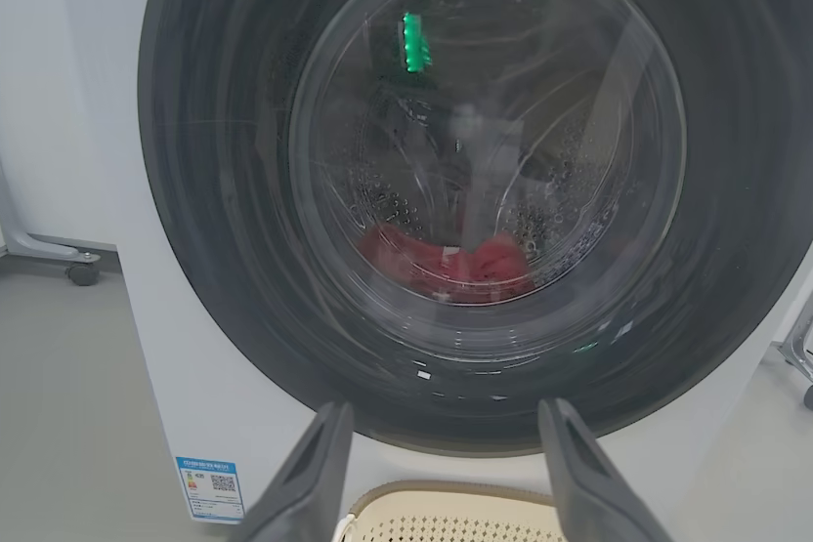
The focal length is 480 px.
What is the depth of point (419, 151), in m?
0.394
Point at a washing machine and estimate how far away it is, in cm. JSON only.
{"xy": [480, 253], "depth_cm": 44.8}
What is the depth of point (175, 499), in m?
0.581
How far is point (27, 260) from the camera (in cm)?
101.5
